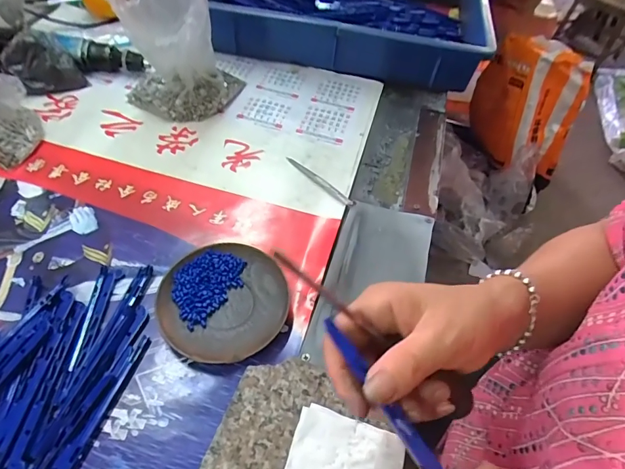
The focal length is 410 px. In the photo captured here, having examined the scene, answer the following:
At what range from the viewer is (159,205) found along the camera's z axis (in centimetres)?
44.8

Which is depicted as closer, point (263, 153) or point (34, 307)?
point (34, 307)

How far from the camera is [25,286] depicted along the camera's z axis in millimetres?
377

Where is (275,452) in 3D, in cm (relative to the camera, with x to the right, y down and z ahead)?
(-2.6, 15.5, 29.2)

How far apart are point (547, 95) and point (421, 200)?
948 mm

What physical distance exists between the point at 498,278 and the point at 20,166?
50.2 cm

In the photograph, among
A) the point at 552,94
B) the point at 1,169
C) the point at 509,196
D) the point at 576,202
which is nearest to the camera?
the point at 1,169

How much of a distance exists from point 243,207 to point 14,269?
0.733 feet

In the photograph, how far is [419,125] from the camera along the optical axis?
569mm

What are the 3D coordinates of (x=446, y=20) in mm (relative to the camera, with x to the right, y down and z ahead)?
(241, -387, 744)

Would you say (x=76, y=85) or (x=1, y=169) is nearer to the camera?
(x=1, y=169)

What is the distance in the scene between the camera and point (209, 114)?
53.8cm

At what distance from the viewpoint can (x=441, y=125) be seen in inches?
22.29

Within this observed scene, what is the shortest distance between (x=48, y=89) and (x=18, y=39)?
0.063 meters

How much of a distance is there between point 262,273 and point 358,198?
0.147 meters

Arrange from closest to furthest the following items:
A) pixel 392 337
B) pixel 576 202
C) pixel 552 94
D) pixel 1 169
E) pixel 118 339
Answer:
pixel 392 337 < pixel 118 339 < pixel 1 169 < pixel 552 94 < pixel 576 202

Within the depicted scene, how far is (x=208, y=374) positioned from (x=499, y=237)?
1.111 m

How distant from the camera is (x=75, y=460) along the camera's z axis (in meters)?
0.295

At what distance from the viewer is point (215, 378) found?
13.43 inches

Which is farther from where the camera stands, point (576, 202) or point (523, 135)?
point (576, 202)

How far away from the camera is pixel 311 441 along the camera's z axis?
11.53 inches

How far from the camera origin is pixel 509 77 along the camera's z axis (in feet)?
3.891

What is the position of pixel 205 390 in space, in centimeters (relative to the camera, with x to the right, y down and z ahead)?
(-8.7, 12.7, 33.5)
